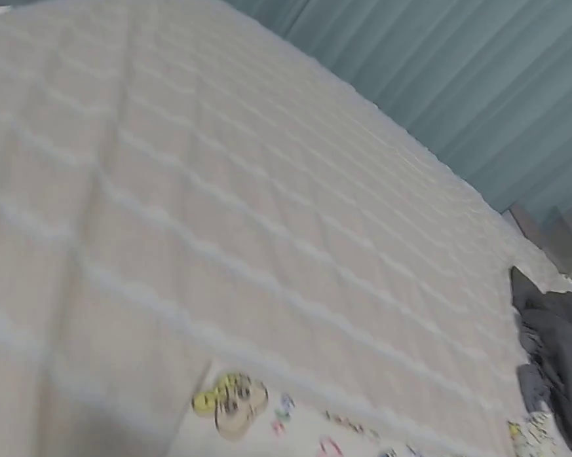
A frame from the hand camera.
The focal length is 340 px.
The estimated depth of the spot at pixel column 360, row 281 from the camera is 38.5 cm.
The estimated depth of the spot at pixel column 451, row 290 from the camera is 50.0 cm.
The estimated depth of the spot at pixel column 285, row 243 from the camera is 36.0 cm.
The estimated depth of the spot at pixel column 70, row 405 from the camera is 16.0 cm.
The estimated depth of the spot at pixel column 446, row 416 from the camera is 29.9 cm.
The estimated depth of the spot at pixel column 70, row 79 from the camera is 37.1 cm.
